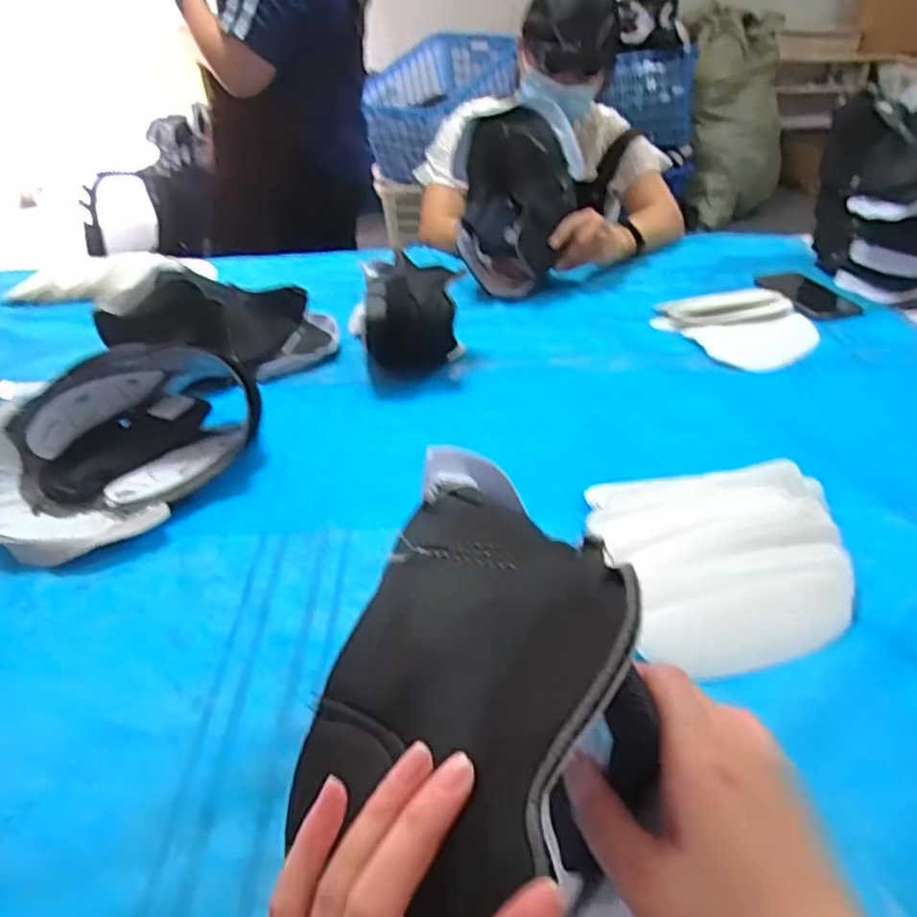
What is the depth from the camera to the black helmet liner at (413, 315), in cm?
87.1
